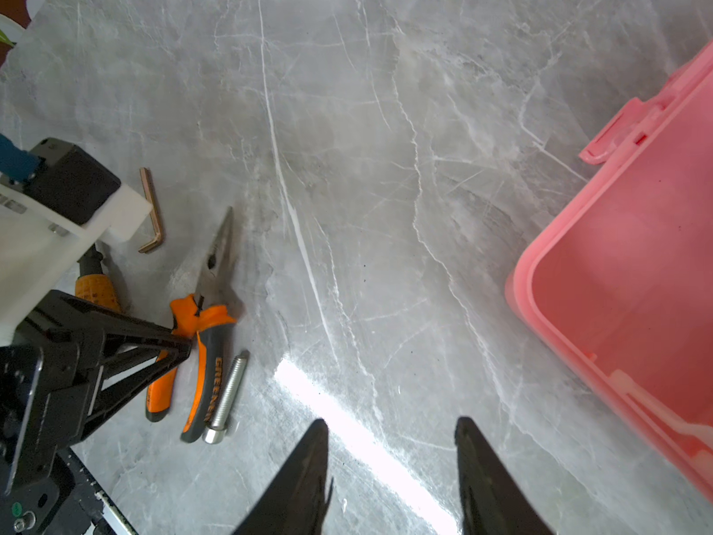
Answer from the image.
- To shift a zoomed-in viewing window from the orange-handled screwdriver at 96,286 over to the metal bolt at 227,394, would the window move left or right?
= right
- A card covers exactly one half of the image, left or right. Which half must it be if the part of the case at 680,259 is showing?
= left
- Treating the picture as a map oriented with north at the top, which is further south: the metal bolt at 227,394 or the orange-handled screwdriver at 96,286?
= the metal bolt
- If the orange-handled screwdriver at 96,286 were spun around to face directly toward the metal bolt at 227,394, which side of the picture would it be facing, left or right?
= right
